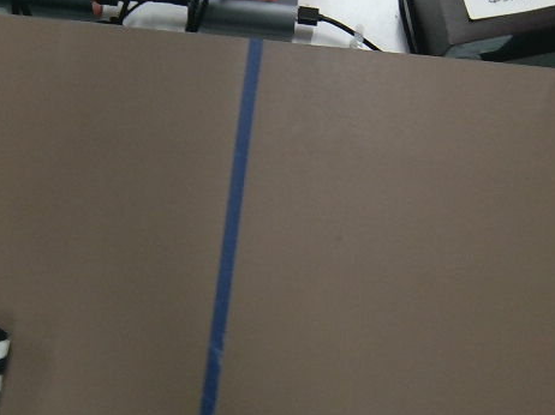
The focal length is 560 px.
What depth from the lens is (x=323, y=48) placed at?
40.3 centimetres

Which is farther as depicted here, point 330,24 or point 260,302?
point 330,24

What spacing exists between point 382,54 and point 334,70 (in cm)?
3.6

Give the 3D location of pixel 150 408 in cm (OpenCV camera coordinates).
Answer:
(-8.5, 13.5, 36.5)

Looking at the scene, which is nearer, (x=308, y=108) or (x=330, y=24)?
(x=308, y=108)

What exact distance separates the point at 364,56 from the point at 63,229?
244mm

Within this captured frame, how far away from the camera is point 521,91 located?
0.40 metres

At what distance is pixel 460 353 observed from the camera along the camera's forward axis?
377 mm

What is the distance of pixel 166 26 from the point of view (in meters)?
0.50

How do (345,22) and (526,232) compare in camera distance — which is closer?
(526,232)

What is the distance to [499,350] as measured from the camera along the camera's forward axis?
0.38 metres

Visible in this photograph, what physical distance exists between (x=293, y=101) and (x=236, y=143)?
0.166ft

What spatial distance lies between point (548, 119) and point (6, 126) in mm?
382

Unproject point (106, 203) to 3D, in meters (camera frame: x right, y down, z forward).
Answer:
(-0.119, -0.003, 0.383)

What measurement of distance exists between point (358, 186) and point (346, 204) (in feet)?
0.05

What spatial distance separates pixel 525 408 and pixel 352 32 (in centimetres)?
32.7

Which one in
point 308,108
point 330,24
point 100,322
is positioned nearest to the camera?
point 100,322

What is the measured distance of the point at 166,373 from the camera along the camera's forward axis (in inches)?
14.52

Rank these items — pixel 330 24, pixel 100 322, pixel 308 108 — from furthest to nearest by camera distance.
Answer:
pixel 330 24 → pixel 308 108 → pixel 100 322

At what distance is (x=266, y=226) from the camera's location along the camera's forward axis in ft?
1.26

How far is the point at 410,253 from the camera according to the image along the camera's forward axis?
385mm

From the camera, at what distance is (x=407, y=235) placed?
38.7cm

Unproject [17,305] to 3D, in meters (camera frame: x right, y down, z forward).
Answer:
(-0.177, 0.067, 0.372)
